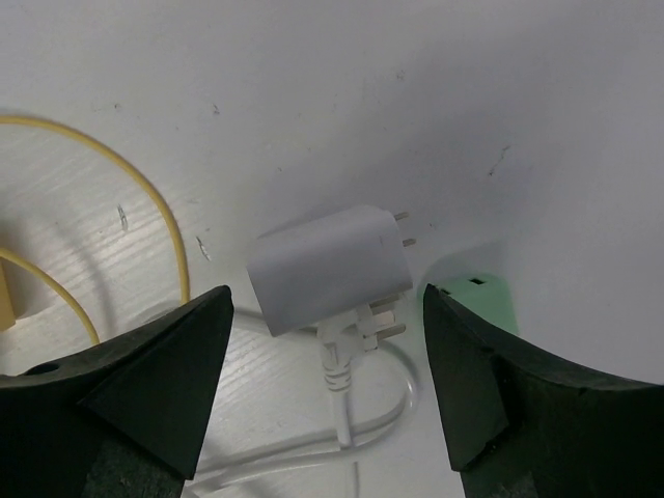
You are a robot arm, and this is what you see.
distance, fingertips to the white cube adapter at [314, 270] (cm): 1.3
